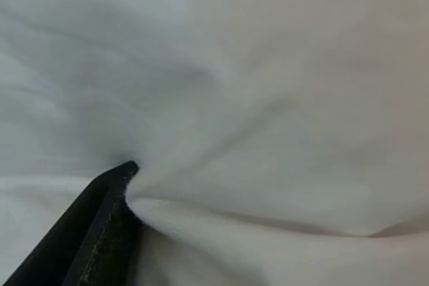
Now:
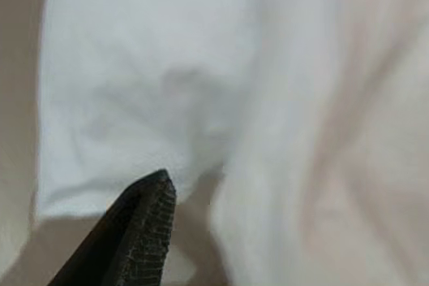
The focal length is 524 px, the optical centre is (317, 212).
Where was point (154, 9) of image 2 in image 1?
out of view
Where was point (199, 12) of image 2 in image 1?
out of view
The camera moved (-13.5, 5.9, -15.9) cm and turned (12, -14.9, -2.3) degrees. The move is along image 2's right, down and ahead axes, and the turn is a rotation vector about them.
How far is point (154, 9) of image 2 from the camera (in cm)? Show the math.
Match in image 1: out of view, so can't triangulate
Depth ≈ 32.5 cm
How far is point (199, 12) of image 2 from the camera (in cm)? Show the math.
Match in image 1: out of view, so can't triangulate
Depth ≈ 32.0 cm
